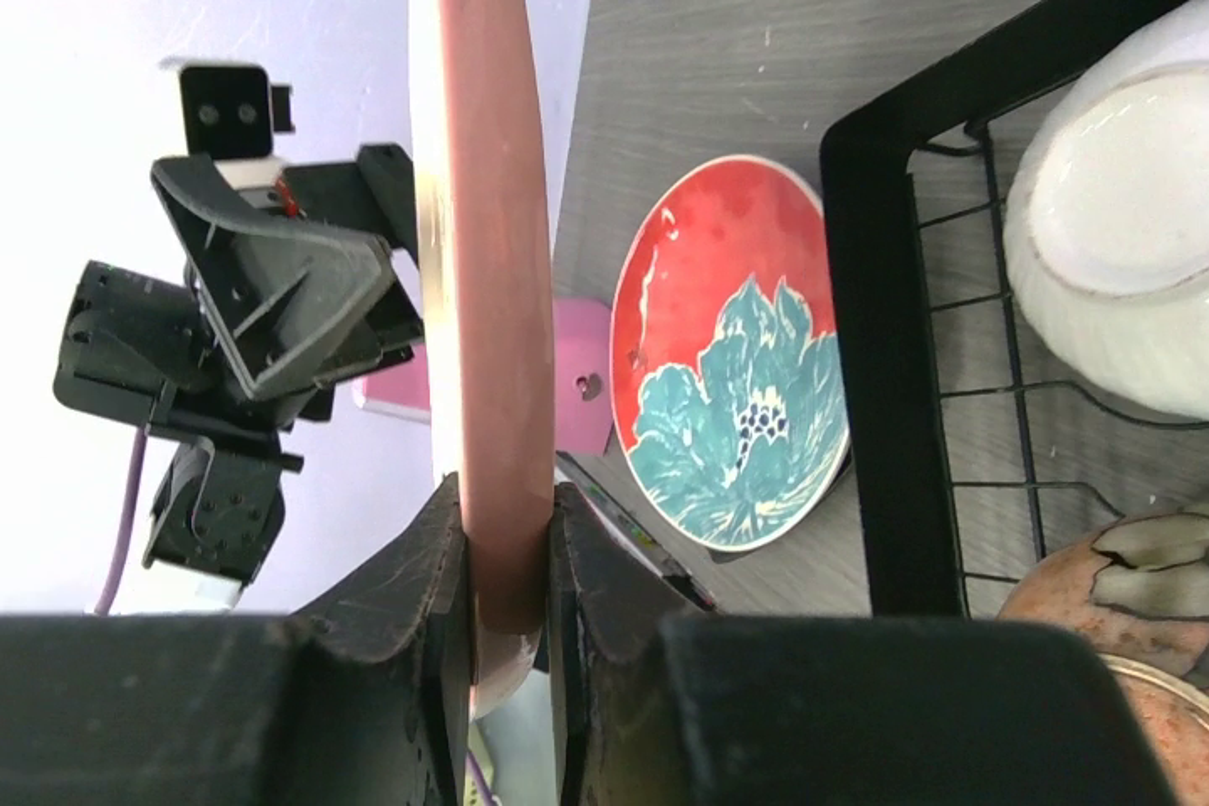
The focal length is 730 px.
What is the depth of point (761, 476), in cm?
38.8
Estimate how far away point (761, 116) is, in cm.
41.8
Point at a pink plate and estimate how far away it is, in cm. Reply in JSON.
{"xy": [729, 393], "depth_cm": 41.5}
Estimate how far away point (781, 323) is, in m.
0.376
